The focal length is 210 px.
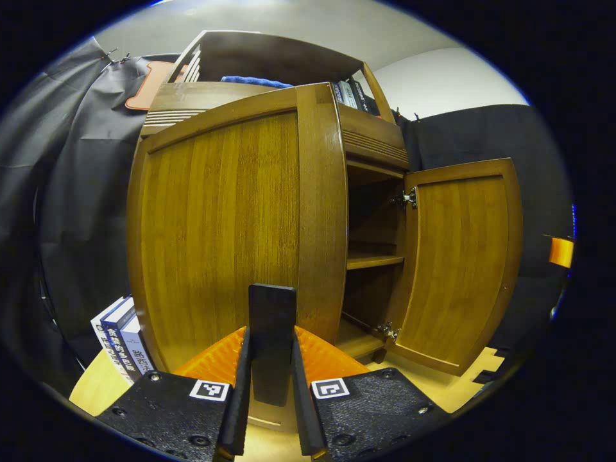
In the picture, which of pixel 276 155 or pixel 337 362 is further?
pixel 276 155

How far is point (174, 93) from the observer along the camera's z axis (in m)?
0.20

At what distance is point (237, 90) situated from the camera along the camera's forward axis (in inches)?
10.19

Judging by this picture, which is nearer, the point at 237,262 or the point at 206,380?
the point at 206,380

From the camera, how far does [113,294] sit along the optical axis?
0.37 meters

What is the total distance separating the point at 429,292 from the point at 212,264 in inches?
15.87

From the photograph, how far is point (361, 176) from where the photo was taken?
0.44 meters

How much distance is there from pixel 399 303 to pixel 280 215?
0.41 metres

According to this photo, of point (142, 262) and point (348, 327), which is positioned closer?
point (142, 262)

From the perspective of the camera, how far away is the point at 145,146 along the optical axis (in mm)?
179

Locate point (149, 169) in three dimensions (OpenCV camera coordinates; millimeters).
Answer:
(-182, -87, 180)

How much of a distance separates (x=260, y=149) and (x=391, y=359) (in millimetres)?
614

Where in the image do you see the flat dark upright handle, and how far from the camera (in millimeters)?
(272, 333), 117 millimeters

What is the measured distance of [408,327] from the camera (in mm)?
387

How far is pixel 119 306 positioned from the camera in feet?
0.80

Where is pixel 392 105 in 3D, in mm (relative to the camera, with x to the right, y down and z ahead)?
(778, -1166, 1306)

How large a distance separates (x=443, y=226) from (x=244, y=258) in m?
0.36

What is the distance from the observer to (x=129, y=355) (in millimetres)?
181
